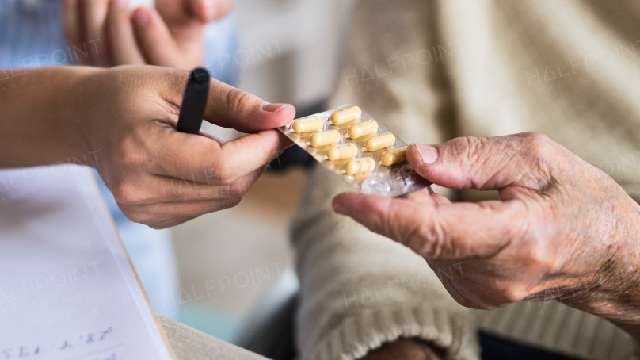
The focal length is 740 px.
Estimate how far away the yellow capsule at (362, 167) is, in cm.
50.1
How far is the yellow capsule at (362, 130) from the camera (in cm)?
54.2
